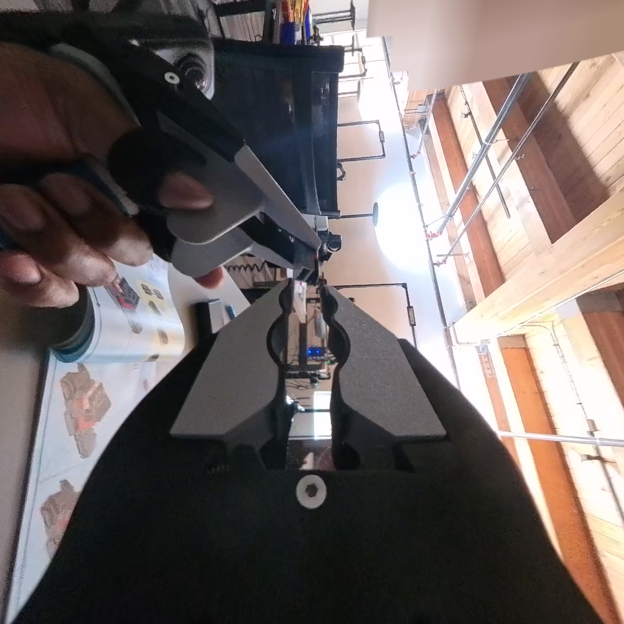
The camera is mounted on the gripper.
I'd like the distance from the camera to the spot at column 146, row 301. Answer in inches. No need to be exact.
Its depth is about 11 inches.
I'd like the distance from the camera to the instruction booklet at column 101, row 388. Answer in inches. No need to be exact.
Its depth is about 10 inches.
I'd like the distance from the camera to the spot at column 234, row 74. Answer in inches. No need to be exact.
Its depth is about 25 inches.
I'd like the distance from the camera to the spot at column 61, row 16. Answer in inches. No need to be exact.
Its depth is about 5 inches.
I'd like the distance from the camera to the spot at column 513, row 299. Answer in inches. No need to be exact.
Its depth is about 99 inches.
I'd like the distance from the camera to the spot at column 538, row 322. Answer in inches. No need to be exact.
Its depth is about 115 inches.
